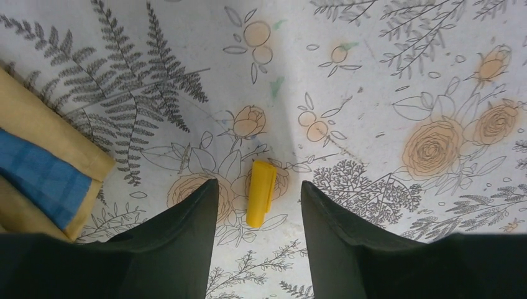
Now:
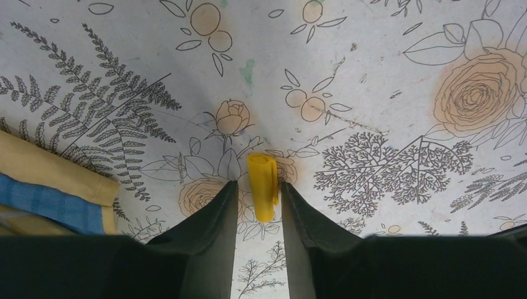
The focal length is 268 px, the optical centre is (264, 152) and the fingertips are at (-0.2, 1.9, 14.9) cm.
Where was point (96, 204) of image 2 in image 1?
[87, 175]
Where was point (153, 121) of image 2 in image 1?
[175, 107]
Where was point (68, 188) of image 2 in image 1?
[61, 152]
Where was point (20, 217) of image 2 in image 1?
out of view
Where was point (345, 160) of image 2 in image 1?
[329, 181]
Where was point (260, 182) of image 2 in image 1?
[262, 186]
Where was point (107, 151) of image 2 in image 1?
[115, 124]
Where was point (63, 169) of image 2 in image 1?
[65, 131]
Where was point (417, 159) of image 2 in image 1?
[383, 192]
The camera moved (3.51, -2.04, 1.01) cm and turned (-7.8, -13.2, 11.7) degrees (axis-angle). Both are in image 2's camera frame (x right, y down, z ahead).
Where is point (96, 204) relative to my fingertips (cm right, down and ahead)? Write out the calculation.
In image 1: (87, 175)
Lens distortion: small
Corrected for the turn = (87, 175) rotated by (7.8, 13.2, -11.7) degrees = (170, 163)
Disparity in x = 170 − 96 = 74 px
Pixels from centre = 170 − 264 = -94 px
Depth = (focal length × move right − pixels from centre × move ahead) ÷ disparity = (268 × 3.51 − (-94) × 1.01) ÷ 74 = (940.68 − (-94.94)) ÷ 74 = 1035.62 ÷ 74 = 14.0 cm
Right of the camera ≈ -8.9 cm
Down from the camera ≈ 2.7 cm
From the fingertips = (right, down, depth) − fingertips = (-8.9, 2.7, 14.0) − (-0.2, 1.9, 14.9) = (-8.7, 0.8, -0.9) cm
Between the fingers? no
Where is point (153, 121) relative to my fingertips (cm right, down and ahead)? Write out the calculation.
In image 1: (175, 107)
Lens distortion: small
Corrected for the turn = (175, 107) rotated by (7.8, 13.2, -11.7) degrees = (227, 84)
Disparity in x = 227 − 153 = 74 px
Pixels from centre = 227 − 264 = -37 px
Depth = (focal length × move right − pixels from centre × move ahead) ÷ disparity = (268 × 3.51 − (-37) × 1.01) ÷ 74 = (940.68 − (-37.37)) ÷ 74 = 978.05 ÷ 74 = 13.2 cm
Right of the camera = (x − centre x) × depth ÷ focal length = (153 − 264) × 13.2 ÷ 268 = -5.5 cm
Down from the camera = (y − centre y) × depth ÷ focal length = (121 − 152) × 13.2 ÷ 268 = -1.5 cm
From the fingertips = (right, down, depth) − fingertips = (-5.5, -1.5, 13.2) − (-0.2, 1.9, 14.9) = (-5.3, -3.4, -1.7) cm
Between the fingers? no
